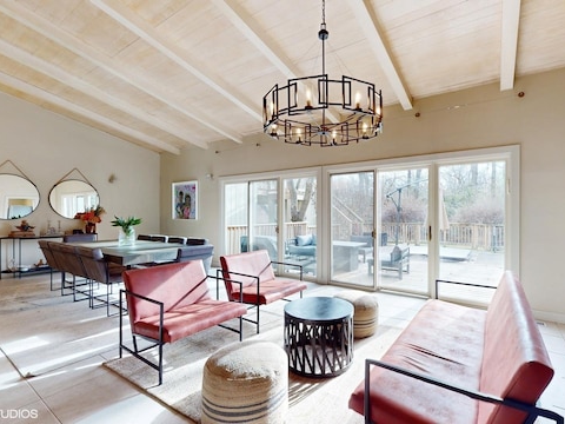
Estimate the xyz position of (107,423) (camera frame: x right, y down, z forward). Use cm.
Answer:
(-111, 137, 219)

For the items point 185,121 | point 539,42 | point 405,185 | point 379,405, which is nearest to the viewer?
point 379,405

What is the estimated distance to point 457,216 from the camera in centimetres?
426

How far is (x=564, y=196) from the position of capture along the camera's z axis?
337cm

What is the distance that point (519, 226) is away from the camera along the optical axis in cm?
368

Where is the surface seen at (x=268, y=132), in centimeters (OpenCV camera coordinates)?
(-11, -71, 287)

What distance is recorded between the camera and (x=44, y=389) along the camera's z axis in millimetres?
2664

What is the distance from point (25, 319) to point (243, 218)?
3984 mm

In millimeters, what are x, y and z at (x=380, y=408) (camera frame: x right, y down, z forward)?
(484, 956, 1495)

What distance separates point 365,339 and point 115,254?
10.7ft

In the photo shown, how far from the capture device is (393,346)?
2.09 metres

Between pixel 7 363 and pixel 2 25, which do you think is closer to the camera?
pixel 7 363

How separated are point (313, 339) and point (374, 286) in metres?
2.93

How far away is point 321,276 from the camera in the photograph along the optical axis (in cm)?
572

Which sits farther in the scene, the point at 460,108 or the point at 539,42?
the point at 460,108

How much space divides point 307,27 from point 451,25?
1.54 meters

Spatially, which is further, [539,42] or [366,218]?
[366,218]

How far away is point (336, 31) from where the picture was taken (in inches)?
138

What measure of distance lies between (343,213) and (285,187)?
1439 millimetres

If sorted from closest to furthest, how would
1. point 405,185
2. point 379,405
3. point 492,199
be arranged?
point 379,405, point 492,199, point 405,185

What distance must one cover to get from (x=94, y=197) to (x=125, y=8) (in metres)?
5.40

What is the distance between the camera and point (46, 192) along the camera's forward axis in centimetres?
746

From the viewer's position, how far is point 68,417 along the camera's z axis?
228 cm
